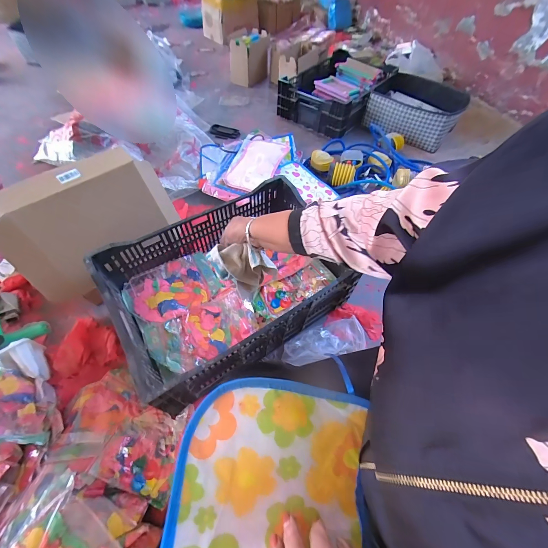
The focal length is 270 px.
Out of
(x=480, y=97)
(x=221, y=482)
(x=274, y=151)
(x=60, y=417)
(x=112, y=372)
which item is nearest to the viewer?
(x=221, y=482)

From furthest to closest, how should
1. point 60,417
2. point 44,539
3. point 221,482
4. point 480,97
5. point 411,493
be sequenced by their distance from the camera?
point 480,97
point 60,417
point 44,539
point 221,482
point 411,493

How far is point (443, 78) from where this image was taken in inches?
70.76

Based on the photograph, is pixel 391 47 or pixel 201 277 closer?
pixel 201 277

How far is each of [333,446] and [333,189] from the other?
105.1 centimetres

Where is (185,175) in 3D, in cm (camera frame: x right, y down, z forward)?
(-39.3, -43.4, 118.4)

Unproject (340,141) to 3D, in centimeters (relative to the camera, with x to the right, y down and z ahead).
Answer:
(31.9, -63.9, 128.8)

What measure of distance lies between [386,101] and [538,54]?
867 millimetres

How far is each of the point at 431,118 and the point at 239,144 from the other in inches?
35.75

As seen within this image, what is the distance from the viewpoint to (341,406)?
29.5cm

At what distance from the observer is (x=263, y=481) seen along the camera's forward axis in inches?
10.60

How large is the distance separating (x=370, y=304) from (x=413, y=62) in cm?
171.5

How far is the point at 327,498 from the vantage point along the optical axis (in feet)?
0.92

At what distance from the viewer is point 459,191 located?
19.6cm

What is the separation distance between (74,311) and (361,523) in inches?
34.69

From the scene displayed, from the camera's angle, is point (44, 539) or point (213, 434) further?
point (44, 539)

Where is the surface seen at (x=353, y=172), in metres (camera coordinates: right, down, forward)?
(0.341, -0.435, 1.149)

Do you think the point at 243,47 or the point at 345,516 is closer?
the point at 345,516

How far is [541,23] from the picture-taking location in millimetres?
1393

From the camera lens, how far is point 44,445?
56.1 centimetres

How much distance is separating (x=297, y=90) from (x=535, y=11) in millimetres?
1310

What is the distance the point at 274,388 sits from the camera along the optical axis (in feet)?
0.94

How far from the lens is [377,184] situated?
1.11m
